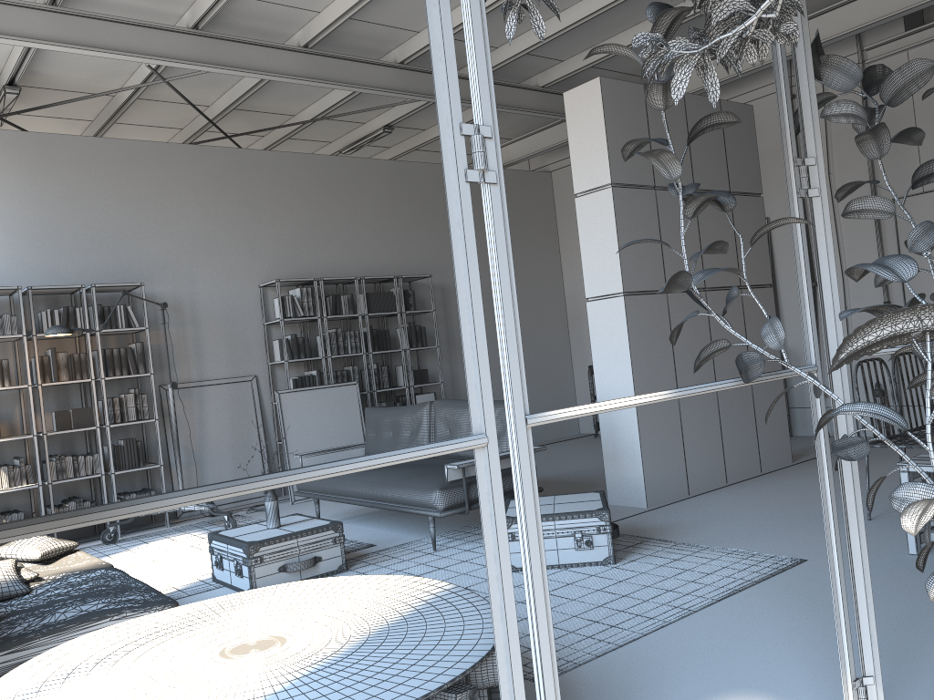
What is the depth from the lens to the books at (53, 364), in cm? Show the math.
Edges: (50, 347), (55, 381)
Actual size across the line of sight ~ 30.2 cm
Size in the image = sqrt((55 - 50)**2 + (381 - 347)**2) = 34 px
Focal length ~ 810 px
Distance from the camera = focal length * actual size / size in the image = 810 * 30.2 / 34 = 719.5 cm
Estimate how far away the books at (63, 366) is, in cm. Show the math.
Edges: (61, 351), (64, 381)
Actual size across the line of sight ~ 26.3 cm
Size in the image = sqrt((64 - 61)**2 + (381 - 351)**2) = 30 px
Distance from the camera = focal length * actual size / size in the image = 810 * 26.3 / 30 = 710.1 cm
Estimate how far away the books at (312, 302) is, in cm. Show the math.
Edges: (310, 286), (313, 315)
Actual size across the line of sight ~ 31.8 cm
Size in the image = sqrt((313 - 310)**2 + (315 - 286)**2) = 29 px
Distance from the camera = focal length * actual size / size in the image = 810 * 31.8 / 29 = 888.2 cm
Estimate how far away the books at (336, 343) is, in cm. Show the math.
Edges: (335, 328), (338, 355)
Actual size across the line of sight ~ 28.9 cm
Size in the image = sqrt((338 - 335)**2 + (355 - 328)**2) = 27 px
Distance from the camera = focal length * actual size / size in the image = 810 * 28.9 / 27 = 867.0 cm
